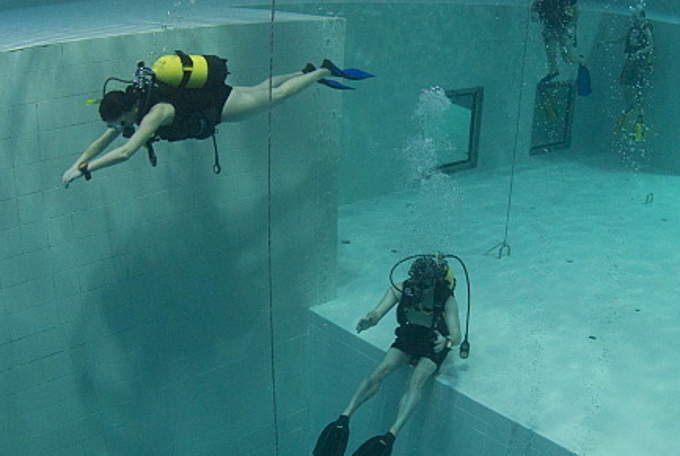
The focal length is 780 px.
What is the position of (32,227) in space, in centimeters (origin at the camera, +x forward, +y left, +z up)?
(463, 167, -1)

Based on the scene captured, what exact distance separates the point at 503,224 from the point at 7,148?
15.1ft

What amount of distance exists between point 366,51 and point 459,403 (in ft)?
12.4

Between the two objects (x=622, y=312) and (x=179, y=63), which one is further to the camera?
(x=622, y=312)

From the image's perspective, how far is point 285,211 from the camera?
555 cm

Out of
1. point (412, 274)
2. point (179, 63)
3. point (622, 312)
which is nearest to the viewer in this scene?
point (179, 63)

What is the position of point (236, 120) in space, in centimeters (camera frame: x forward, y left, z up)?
(438, 53, 57)

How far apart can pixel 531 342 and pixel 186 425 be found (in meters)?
2.48

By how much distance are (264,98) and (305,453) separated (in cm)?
297

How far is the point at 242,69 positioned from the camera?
200 inches

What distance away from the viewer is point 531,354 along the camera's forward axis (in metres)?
5.20

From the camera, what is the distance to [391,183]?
8166 millimetres

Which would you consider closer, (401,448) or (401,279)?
(401,448)

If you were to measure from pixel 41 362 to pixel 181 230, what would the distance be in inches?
44.3

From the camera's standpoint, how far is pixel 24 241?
4.62 metres

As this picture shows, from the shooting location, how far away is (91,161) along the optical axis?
3.63 meters

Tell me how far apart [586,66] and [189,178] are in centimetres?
590

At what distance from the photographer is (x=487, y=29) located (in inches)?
322

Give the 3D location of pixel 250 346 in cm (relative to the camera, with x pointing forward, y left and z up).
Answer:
(570, 61, -86)

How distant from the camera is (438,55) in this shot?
7.88 m

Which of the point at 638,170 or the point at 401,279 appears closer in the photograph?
the point at 401,279

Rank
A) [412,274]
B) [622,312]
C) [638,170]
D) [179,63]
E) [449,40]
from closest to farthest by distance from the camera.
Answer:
[179,63]
[412,274]
[622,312]
[449,40]
[638,170]

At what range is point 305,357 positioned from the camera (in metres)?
5.94
